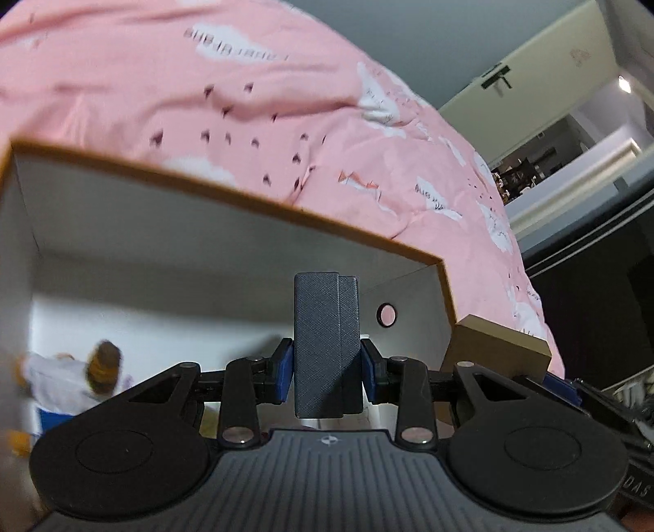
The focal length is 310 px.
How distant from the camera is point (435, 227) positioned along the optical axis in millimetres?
398

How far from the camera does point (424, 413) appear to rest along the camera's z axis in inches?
2.80

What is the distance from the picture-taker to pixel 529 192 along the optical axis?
9.163 feet

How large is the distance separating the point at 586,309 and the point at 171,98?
2.08 metres

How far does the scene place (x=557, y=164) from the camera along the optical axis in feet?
12.60

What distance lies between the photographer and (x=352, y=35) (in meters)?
1.43

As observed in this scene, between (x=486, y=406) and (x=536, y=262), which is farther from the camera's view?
(x=536, y=262)

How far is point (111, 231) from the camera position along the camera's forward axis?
13.8 cm

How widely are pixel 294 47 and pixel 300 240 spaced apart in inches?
17.42

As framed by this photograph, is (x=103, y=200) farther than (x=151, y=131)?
No

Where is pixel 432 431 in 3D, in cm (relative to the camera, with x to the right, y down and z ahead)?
(2.5, 3.7, 6.3)

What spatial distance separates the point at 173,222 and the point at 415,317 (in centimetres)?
20.8

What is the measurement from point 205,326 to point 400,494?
19.7 centimetres

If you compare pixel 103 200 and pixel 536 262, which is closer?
pixel 103 200

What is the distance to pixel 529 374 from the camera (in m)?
0.13

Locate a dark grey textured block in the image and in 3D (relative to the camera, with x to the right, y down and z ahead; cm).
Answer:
(323, 343), at (-0.2, 3.2, 13.6)

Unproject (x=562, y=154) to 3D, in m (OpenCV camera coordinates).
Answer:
(3.972, -2.024, 3.752)

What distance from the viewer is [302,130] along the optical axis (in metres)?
0.37
